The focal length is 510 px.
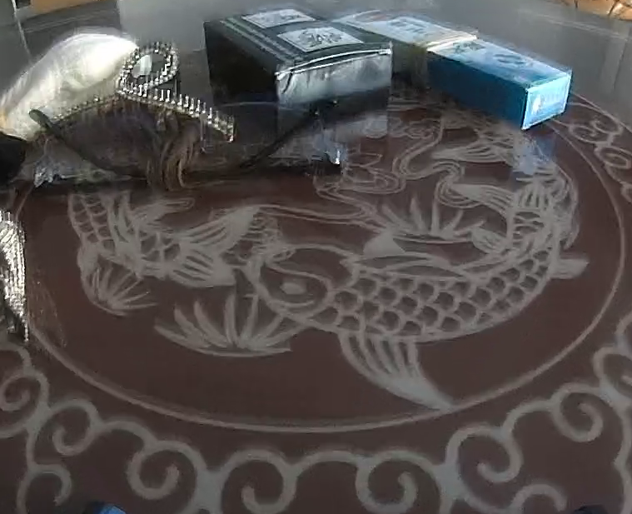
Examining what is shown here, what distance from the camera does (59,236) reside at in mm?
195

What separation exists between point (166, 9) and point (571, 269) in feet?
1.406

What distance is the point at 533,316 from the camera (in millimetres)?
154

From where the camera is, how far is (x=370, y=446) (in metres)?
0.124

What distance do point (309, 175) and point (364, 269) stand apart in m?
0.056

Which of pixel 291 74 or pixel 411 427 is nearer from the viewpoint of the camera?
pixel 411 427

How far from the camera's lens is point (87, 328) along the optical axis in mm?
158

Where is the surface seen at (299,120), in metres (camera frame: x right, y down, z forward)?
(-0.008, -0.062, 0.227)

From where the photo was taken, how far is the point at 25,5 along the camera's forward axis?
2.850m

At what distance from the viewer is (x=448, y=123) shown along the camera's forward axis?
0.796 ft

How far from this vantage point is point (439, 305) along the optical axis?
0.158m

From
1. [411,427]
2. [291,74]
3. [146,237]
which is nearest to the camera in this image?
[411,427]

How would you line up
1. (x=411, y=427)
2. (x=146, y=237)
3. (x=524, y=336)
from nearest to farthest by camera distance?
(x=411, y=427)
(x=524, y=336)
(x=146, y=237)

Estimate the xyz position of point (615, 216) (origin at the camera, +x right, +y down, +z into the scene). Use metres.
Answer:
(0.126, -0.023, 0.192)

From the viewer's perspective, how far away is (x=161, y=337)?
0.153 m

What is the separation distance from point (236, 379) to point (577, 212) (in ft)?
0.491

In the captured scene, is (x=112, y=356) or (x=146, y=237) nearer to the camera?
(x=112, y=356)

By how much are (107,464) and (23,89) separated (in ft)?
0.729

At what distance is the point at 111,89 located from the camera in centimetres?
25.2

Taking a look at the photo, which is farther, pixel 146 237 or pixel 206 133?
pixel 206 133

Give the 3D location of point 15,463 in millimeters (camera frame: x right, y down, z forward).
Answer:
(-90, 55, 123)

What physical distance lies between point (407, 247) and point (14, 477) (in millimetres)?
147
